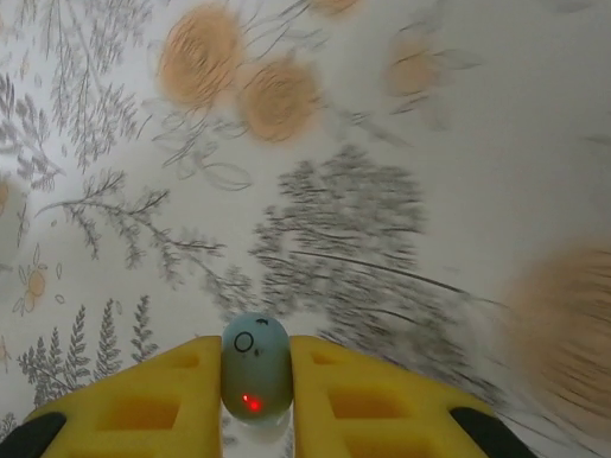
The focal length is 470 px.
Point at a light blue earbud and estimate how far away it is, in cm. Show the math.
Position in the image: (255, 356)
Opposite edges: (256, 313), (256, 422)
Size in pixels = 422 - 313 = 109 px
Physical size ≈ 2.1 cm
Distance = focal length · physical size / size in pixels = 470 · 2.1 / 109 = 9.1 cm
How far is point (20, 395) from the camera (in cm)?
21.2
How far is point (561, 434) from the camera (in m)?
0.100
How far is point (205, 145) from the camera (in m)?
0.167
